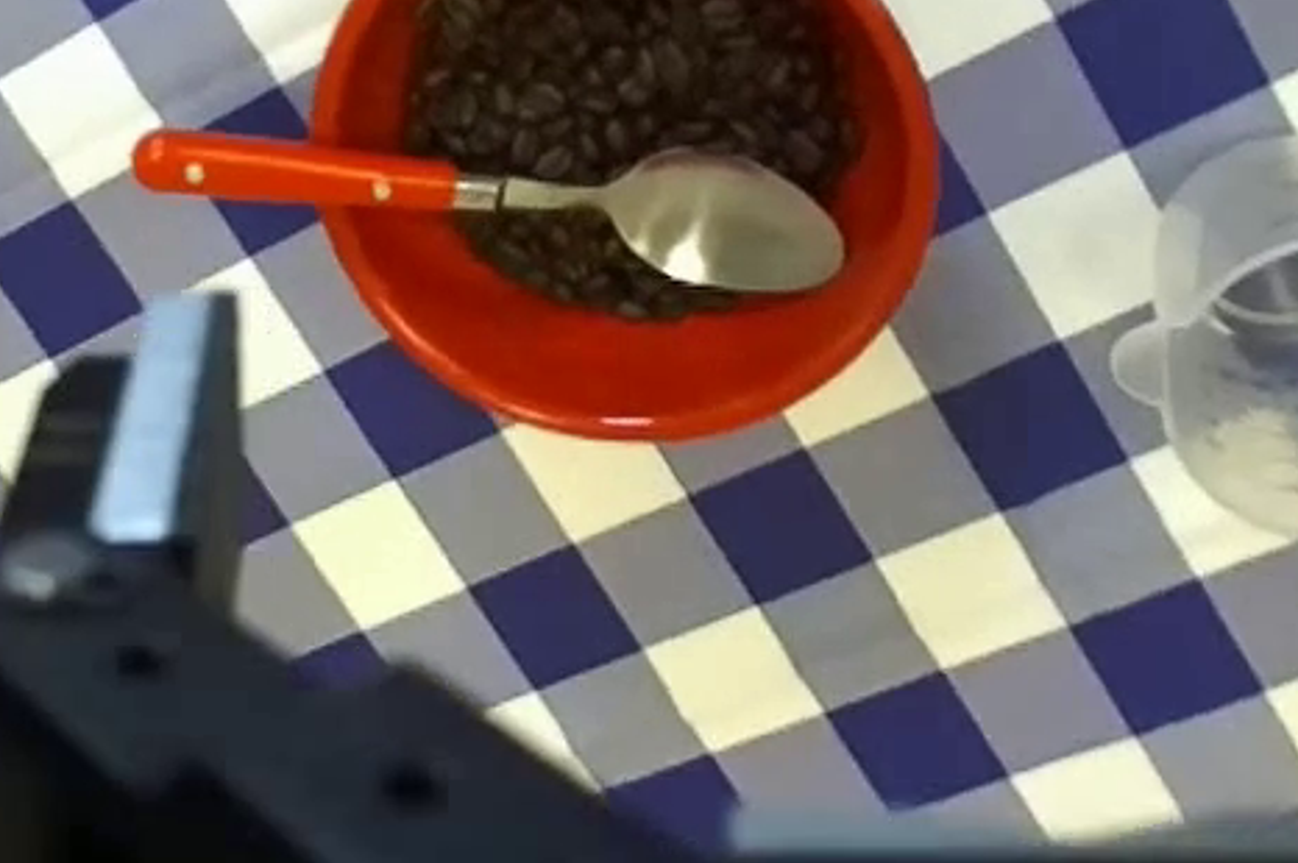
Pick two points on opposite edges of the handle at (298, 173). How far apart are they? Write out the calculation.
Physical size ≈ 8.8 cm
Opposite edges: (135, 158), (457, 189)
Apparent size = √((457 - 135)² + (189 - 158)²) = 323 px
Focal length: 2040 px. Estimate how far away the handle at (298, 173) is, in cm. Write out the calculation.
Depth = focal length · physical size / apparent size = 2040 · 8.8 / 323 = 55.6 cm
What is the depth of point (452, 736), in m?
0.094
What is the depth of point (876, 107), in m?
0.552
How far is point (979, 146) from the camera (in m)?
0.572
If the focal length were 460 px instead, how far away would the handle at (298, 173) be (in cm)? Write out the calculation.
Depth = focal length · physical size / apparent size = 460 · 8.8 / 323 = 12.5 cm
